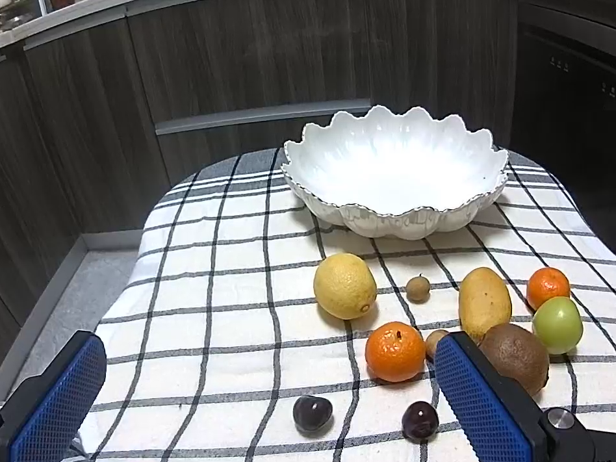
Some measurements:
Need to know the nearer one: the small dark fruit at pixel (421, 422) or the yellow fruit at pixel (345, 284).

the small dark fruit

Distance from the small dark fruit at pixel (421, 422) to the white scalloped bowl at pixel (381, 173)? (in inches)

14.9 inches

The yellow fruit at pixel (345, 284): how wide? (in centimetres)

5.4 centimetres

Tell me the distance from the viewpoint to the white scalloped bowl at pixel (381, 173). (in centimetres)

54.7 centimetres

